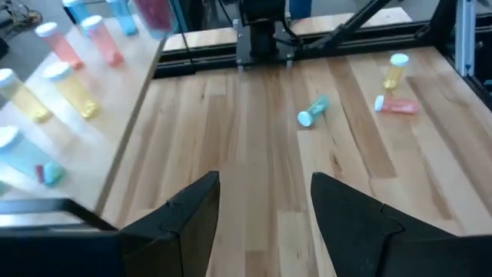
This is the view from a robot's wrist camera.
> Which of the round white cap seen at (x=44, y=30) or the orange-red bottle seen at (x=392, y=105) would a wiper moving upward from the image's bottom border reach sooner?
the orange-red bottle
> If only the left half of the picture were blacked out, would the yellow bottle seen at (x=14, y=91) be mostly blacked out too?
yes
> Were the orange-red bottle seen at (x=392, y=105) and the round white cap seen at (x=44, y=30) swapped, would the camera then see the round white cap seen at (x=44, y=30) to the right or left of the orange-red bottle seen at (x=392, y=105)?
right
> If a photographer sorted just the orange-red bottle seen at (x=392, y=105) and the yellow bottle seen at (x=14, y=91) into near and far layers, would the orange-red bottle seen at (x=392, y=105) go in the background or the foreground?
the background
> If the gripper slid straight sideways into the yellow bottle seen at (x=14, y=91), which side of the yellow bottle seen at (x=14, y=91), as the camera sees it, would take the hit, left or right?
right
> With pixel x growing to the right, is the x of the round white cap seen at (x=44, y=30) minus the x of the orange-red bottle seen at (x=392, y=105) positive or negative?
negative
